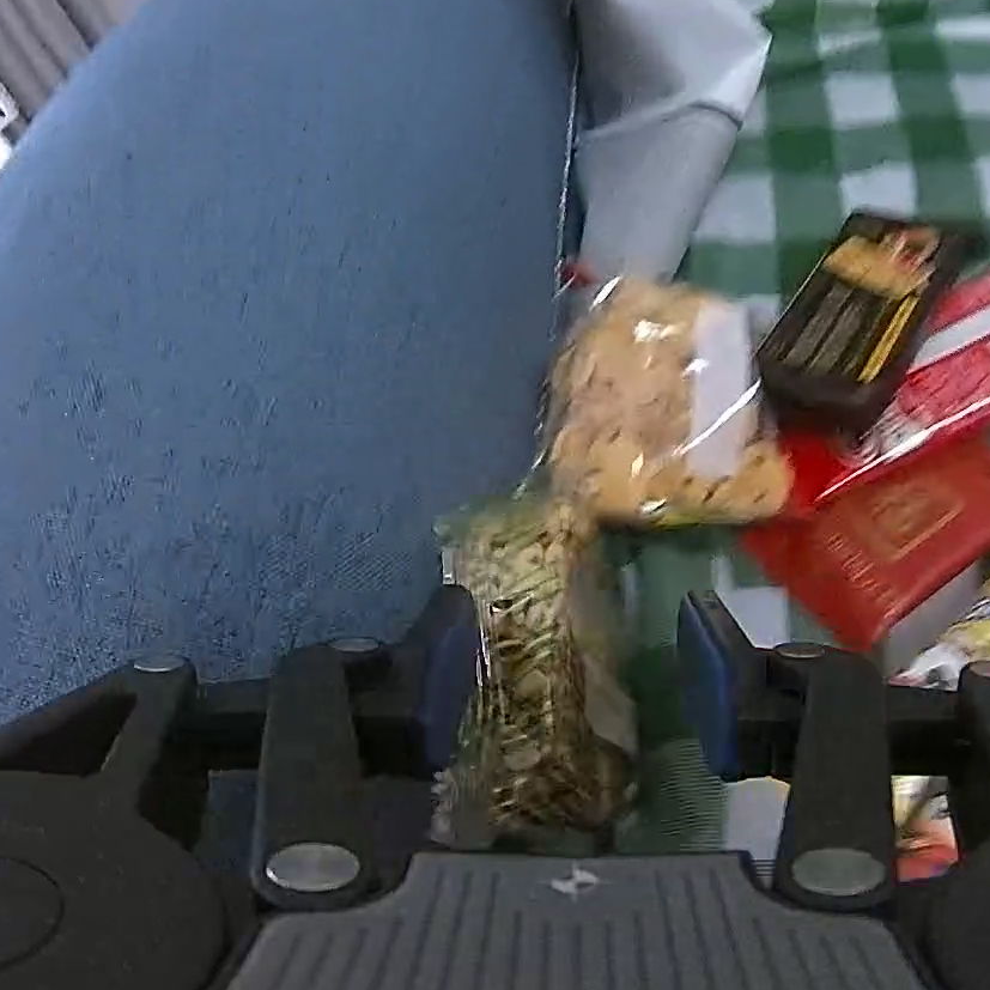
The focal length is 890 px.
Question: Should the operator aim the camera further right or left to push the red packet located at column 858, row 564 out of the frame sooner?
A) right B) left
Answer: B

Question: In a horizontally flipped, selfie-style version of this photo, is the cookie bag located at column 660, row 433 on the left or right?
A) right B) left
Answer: B

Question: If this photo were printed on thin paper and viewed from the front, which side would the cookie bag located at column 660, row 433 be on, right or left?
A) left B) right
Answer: B

